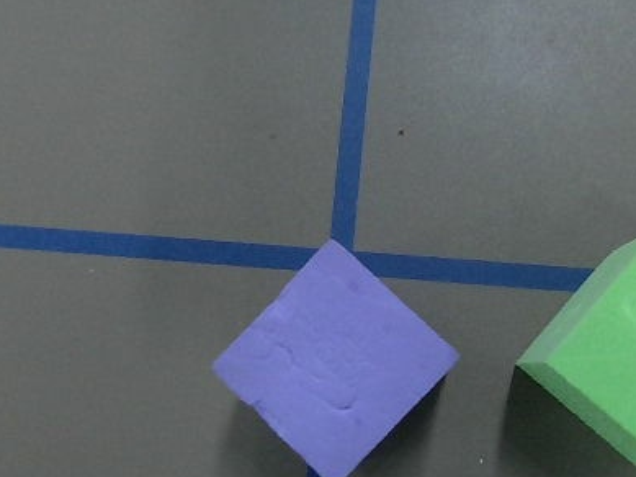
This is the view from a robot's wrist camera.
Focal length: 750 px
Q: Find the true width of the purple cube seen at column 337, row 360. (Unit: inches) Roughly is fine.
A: 2
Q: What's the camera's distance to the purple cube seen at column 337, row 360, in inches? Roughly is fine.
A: 10
